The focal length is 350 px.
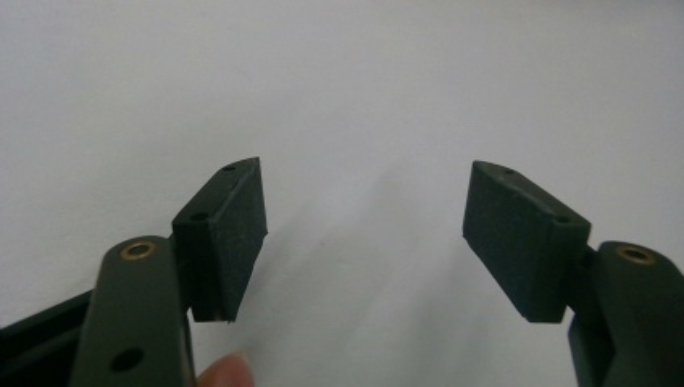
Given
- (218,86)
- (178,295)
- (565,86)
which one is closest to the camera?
(178,295)

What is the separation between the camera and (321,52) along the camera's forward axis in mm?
174

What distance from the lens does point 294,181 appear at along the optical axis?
13.5cm

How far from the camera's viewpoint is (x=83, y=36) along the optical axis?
158mm

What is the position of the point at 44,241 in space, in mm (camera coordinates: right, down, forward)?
(-95, 15, 111)

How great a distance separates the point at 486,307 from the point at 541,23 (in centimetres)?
18.4

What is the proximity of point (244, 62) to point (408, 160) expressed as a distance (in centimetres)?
9.0

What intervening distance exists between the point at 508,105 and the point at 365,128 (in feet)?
0.253

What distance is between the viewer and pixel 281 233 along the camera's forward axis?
12.4cm

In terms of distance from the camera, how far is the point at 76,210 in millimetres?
117

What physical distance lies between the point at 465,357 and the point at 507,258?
0.146 feet

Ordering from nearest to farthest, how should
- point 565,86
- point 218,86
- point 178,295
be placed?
1. point 178,295
2. point 218,86
3. point 565,86

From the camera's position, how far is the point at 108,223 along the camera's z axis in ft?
0.383

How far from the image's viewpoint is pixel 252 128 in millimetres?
145

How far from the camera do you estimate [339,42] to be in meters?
0.180

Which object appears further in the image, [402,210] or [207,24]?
[207,24]

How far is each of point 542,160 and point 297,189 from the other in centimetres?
11.2

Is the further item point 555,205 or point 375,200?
point 375,200

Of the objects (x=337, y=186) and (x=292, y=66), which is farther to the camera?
(x=292, y=66)

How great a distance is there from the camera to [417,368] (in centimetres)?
10.7

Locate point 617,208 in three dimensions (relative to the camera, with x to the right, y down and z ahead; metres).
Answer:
(0.120, 0.007, 0.150)

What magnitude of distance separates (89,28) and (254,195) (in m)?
0.139

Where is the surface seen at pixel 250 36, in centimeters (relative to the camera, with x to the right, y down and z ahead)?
(-4.5, -7.8, 17.3)
